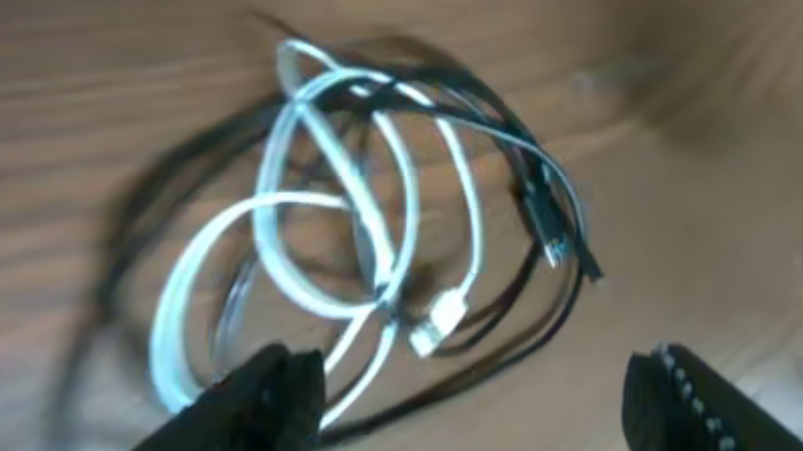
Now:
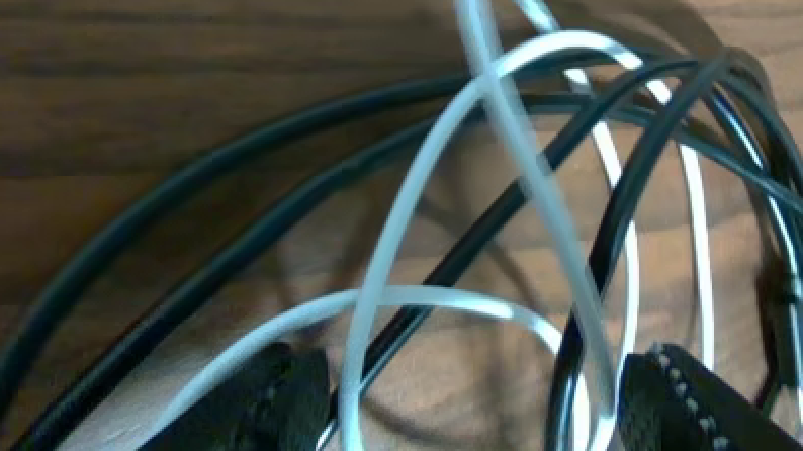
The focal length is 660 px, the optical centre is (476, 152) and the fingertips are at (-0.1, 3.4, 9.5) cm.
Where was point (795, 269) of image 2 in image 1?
[523, 177]
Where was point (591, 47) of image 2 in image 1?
[366, 73]
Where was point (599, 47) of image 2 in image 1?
[371, 73]
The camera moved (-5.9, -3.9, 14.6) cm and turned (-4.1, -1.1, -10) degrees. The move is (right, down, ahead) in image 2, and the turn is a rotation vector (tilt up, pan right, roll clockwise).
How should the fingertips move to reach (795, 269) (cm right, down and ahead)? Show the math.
Match in image 1: (523, 177)
Lens distortion: small
With the camera's turn undone = (523, 177) rotated by (4.1, 1.1, 10) degrees = (535, 139)
Parallax in x = 535 - 795 = -260 px
Pixels from centre = 535 - 476 = 59 px
Depth = (focal length · move right - pixels from centre · move ahead) / parallax = (660 · (-5.9) - 59 · 14.6) / (-260) = (-3894 - 861.4) / (-260) = -4755.4 / (-260) = 18.3 cm
Right of the camera = (x - centre x) · depth / focal length = (795 - 476) · 18.3 / 660 = 8.8 cm
Down from the camera = (y - centre y) · depth / focal length = (269 - 152) · 18.3 / 660 = 3.2 cm
Offset = (right, down, depth) - fingertips = (8.8, 3.2, 18.3) - (-0.1, 3.4, 9.5) = (8.9, -0.2, 8.8) cm
Would closing now pinch that exact spot? no
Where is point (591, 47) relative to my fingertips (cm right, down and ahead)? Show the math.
Match in image 1: (366, 73)
Lens distortion: small
With the camera's turn undone = (366, 73) rotated by (4.1, 1.1, 10) degrees = (397, 8)
Parallax in x = 397 - 591 = -194 px
Pixels from centre = 397 - 476 = -79 px
Depth = (focal length · move right - pixels from centre · move ahead) / parallax = (660 · (-5.9) - (-79) · 14.6) / (-194) = (-3894 - (-1153.4)) / (-194) = -2740.6 / (-194) = 14.1 cm
Right of the camera = (x - centre x) · depth / focal length = (591 - 476) · 14.1 / 660 = 2.5 cm
Down from the camera = (y - centre y) · depth / focal length = (47 - 152) · 14.1 / 660 = -2.2 cm
Offset = (right, down, depth) - fingertips = (2.5, -2.2, 14.1) - (-0.1, 3.4, 9.5) = (2.6, -5.6, 4.6) cm
Would closing now pinch that exact spot? no
